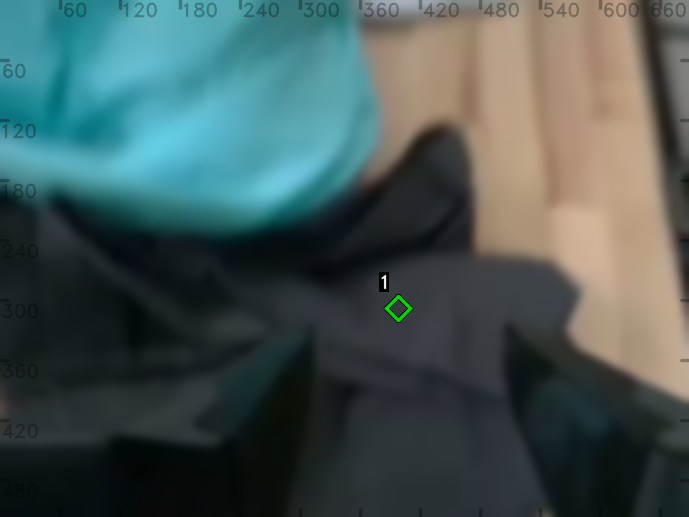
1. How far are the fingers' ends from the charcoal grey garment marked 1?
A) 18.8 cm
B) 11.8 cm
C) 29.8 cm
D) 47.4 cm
B
